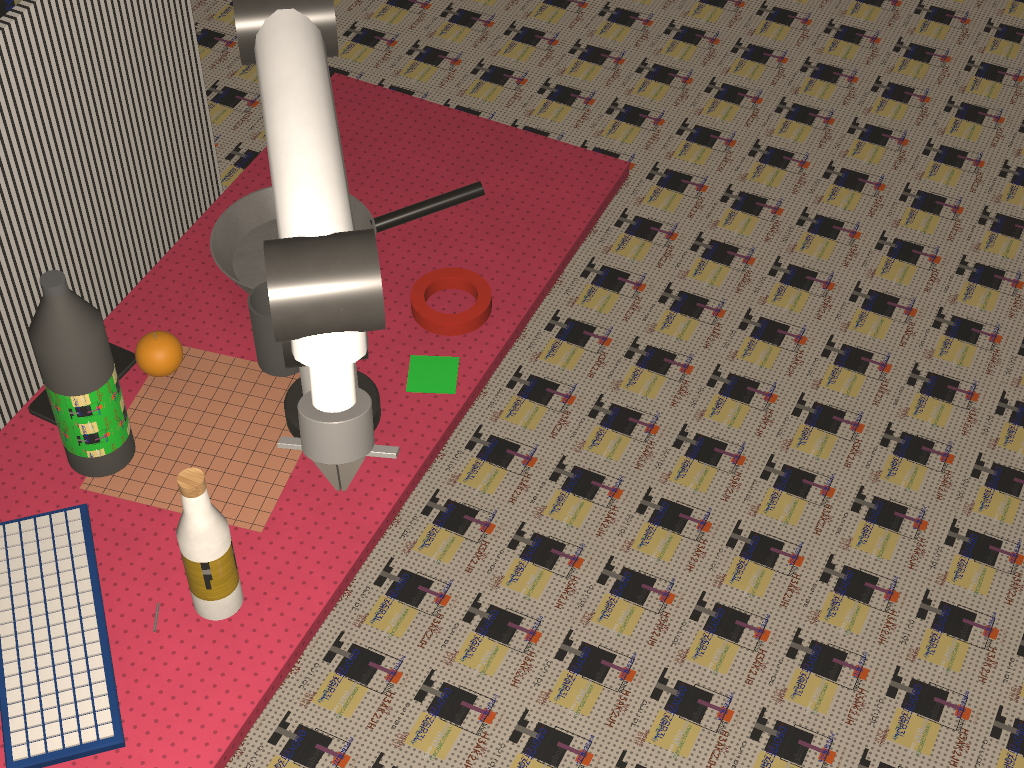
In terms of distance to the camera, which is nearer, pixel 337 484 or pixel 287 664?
pixel 337 484

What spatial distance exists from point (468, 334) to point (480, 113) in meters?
1.746

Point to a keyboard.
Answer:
(54, 643)

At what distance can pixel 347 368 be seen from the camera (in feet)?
5.189

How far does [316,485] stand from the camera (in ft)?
6.887

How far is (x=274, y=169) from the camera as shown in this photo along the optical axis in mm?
1608

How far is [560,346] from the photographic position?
3.396 metres

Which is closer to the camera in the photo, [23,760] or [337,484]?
[337,484]

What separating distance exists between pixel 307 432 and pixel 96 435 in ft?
1.804

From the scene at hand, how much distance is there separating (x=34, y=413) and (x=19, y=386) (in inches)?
20.61

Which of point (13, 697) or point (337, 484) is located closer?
point (337, 484)

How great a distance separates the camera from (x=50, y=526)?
203.7 cm

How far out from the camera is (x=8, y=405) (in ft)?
8.724

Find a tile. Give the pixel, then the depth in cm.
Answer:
(432,374), 222.9 cm

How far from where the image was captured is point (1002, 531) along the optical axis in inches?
120.65

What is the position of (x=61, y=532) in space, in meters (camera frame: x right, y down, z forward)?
(-0.559, 0.184, 2.026)

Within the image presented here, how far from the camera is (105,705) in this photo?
1.857 metres

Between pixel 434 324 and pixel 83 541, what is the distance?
566 mm

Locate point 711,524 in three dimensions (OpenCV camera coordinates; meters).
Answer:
(0.376, 0.265, 3.077)
